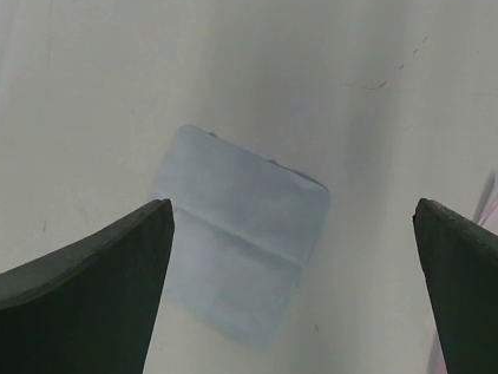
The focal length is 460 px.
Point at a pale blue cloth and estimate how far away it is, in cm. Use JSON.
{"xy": [249, 216], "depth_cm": 35.8}
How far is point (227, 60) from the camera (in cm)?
37.3
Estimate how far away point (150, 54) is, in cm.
38.7
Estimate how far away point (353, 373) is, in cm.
33.4
